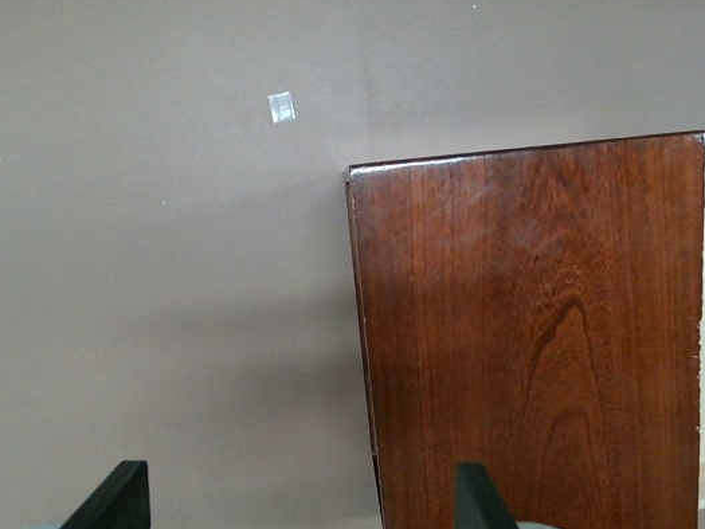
Query: Is pixel 423,400 further away from the camera than pixel 292,317?
(A) Yes
(B) No
Result: B
Query: Could you estimate how far pixel 324,300 is from the camera?
(A) 27.9 cm
(B) 59.7 cm
Result: B
Query: How far away does pixel 365,420 sit from the point where this was shot?
(A) 62.0 cm
(B) 135.2 cm
(C) 294.9 cm
Result: A
Query: Find out if pixel 394,416 is farther than 20 cm from the camera
(A) No
(B) Yes
Result: B
Query: What is the Euclidean distance between pixel 130,142 and pixel 292,317?
(A) 26.2 cm
(B) 9.0 cm
(C) 15.3 cm
Result: A
Query: Pixel 130,142 — depth?
(A) 31.3 cm
(B) 56.2 cm
Result: B
Query: How much distance separates the camera from pixel 65,151?
(A) 56.0 cm
(B) 30.0 cm
Result: A
